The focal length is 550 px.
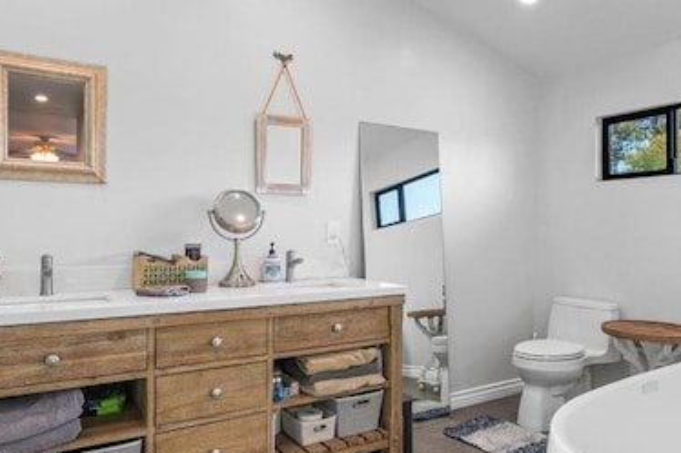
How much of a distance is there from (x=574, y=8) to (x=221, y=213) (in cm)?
223

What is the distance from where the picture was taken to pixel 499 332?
3.69m

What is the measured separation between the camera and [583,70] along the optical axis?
3.58 meters

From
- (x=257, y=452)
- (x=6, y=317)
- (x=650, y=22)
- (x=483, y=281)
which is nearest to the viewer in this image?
(x=6, y=317)

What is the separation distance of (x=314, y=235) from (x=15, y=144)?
4.59 feet

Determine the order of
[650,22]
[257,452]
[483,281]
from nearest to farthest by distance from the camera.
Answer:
1. [257,452]
2. [650,22]
3. [483,281]

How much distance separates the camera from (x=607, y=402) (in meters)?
1.81

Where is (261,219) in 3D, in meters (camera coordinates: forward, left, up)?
(2.65, 0.37, 0.03)

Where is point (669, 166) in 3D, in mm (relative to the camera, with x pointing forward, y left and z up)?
(3146, -1936, 353)

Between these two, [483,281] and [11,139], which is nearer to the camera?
[11,139]

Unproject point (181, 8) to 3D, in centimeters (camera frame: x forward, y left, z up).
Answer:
(261, 73, 101)

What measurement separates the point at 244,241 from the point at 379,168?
91 cm

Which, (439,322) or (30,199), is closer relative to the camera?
(30,199)

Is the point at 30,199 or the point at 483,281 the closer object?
the point at 30,199

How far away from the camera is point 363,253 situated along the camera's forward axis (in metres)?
3.11

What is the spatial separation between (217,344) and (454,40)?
242 centimetres

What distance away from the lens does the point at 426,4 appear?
3.29 meters

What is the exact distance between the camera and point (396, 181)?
10.6 ft

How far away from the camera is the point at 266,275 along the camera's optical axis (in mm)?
2767

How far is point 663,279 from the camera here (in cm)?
311

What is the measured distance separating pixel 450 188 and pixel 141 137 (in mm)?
1869

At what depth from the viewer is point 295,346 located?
7.66 ft

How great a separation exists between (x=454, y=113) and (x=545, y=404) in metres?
1.83
